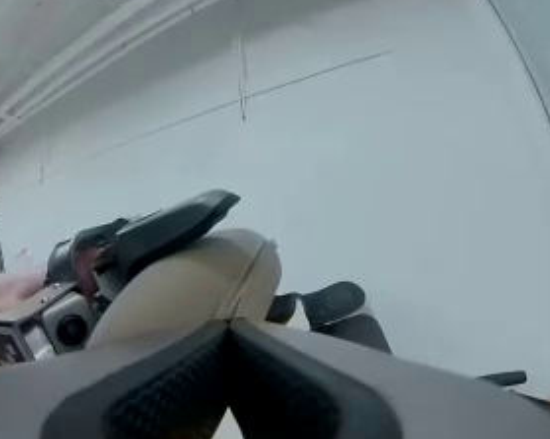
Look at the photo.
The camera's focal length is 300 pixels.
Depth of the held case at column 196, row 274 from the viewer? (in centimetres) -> 15.0 centimetres.
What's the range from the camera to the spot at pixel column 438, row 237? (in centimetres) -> 124.4 centimetres.
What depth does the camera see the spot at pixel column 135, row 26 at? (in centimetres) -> 165.1 centimetres.
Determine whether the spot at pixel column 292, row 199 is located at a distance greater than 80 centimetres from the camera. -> Yes.
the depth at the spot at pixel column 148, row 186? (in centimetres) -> 196.5 centimetres.
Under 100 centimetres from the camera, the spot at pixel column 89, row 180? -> No.
